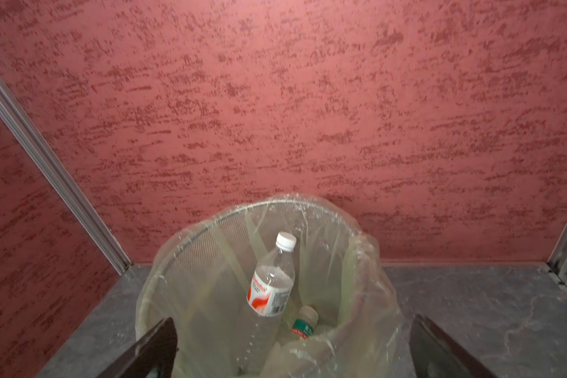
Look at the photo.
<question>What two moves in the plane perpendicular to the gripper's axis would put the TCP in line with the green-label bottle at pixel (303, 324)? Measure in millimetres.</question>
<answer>right: 30 and down: 328</answer>
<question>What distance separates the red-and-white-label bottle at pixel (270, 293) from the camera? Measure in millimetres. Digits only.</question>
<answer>380</answer>
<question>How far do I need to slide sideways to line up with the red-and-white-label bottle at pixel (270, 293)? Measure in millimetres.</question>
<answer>left: 28</answer>
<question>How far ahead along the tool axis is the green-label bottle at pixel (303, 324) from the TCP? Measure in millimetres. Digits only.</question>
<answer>242</answer>
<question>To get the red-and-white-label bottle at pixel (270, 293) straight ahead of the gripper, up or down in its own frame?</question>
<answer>down</answer>
